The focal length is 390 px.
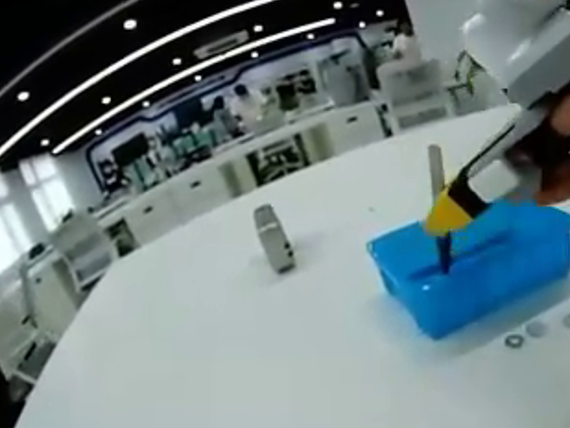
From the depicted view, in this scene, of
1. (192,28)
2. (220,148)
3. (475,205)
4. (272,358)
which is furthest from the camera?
(220,148)

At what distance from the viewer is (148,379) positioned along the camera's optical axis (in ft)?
1.352

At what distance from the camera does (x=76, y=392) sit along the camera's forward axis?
0.469m

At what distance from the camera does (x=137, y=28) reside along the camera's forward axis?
13.402ft

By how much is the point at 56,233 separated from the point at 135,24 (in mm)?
2176

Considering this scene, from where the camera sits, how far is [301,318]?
1.300ft

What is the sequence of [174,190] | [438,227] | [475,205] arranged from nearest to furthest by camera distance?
1. [475,205]
2. [438,227]
3. [174,190]

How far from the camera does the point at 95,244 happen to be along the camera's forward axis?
275.7 cm

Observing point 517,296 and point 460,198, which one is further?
point 517,296

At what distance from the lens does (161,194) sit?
272.5 cm

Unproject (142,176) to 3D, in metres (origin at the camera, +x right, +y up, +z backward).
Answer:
(-2.107, 0.630, -5.494)

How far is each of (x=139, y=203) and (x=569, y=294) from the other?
2.801 metres

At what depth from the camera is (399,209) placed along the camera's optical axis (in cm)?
57.2

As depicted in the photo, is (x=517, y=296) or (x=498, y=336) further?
(x=517, y=296)

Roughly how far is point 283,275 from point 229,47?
5.383 meters

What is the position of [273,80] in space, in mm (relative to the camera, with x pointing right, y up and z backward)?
(-233, 1898, -5320)

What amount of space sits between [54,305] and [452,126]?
122.29 inches

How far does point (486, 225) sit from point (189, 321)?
1.282ft

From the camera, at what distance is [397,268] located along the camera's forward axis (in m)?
0.373

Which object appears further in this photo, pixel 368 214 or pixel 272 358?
pixel 368 214

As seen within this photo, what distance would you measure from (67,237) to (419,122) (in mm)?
2779

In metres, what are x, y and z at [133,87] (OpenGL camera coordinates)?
(-2.319, 1.953, -5.344)

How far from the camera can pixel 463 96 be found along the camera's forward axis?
2.686 meters
